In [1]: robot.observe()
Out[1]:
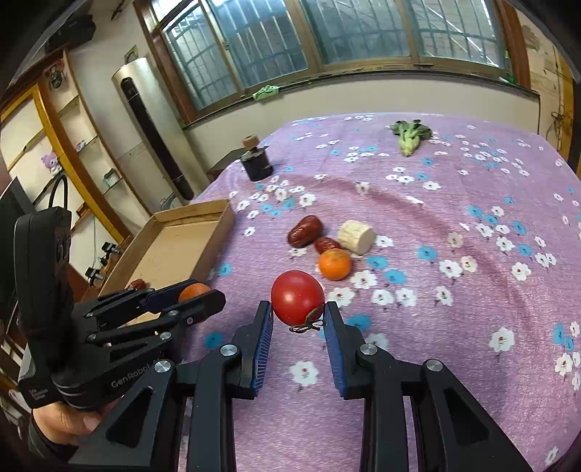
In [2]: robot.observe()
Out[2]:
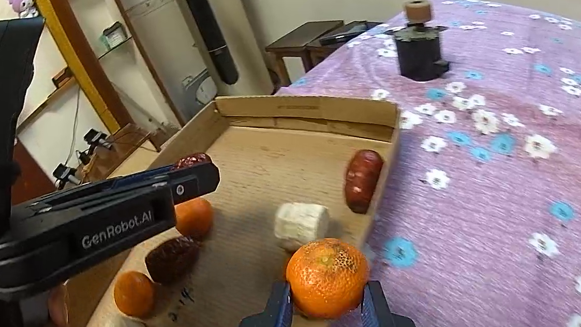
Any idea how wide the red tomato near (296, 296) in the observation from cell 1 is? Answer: 28 millimeters wide.
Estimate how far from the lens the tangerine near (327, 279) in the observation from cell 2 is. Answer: I'd say 109 millimeters.
